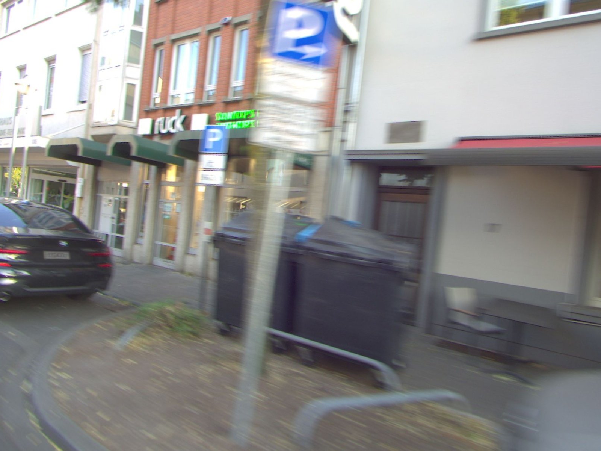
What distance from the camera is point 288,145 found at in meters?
2.40

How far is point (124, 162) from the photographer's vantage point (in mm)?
10405

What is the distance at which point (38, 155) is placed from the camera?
1299 centimetres

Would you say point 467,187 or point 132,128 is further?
point 132,128

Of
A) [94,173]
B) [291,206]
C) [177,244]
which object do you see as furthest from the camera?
[291,206]

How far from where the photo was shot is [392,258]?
3.65m

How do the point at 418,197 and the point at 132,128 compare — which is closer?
the point at 418,197

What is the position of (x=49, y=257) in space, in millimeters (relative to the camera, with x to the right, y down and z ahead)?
(-3192, 395, 4876)

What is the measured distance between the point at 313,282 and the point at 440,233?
284 cm

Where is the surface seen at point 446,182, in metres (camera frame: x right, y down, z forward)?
(2.34, -0.66, 5.82)

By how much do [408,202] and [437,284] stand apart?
147 centimetres

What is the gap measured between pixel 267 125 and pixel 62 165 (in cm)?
1248

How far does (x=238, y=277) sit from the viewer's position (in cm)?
460

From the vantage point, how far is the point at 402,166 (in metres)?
6.41

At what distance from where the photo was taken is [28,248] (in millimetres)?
4718

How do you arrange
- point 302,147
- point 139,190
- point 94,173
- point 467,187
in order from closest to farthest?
point 302,147 → point 467,187 → point 139,190 → point 94,173

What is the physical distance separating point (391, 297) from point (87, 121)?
1200cm

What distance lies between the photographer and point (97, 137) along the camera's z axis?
36.4 ft

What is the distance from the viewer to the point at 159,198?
10027 millimetres

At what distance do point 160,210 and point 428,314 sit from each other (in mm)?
7408

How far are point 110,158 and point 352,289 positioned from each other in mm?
8686

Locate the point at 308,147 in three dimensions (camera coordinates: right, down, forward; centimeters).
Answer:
(6, -48, 238)
